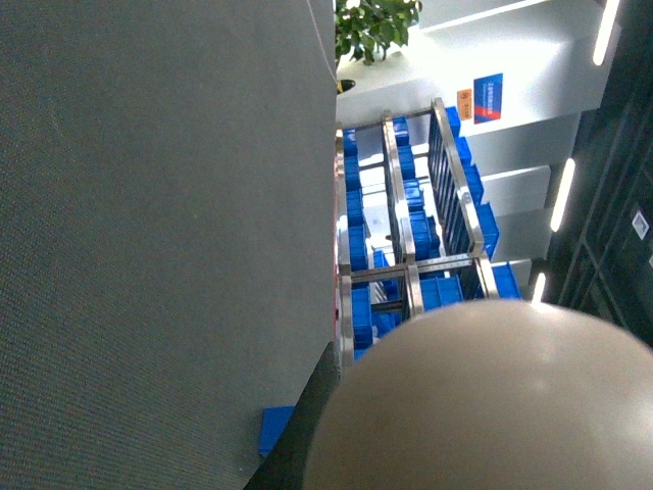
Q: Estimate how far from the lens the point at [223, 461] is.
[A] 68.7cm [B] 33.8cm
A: B
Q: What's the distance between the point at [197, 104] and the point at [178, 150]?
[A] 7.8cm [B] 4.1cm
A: A
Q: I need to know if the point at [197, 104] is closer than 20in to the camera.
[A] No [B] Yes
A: B
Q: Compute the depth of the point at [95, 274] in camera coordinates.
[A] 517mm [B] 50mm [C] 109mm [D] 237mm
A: D
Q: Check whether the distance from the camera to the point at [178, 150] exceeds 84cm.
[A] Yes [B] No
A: B
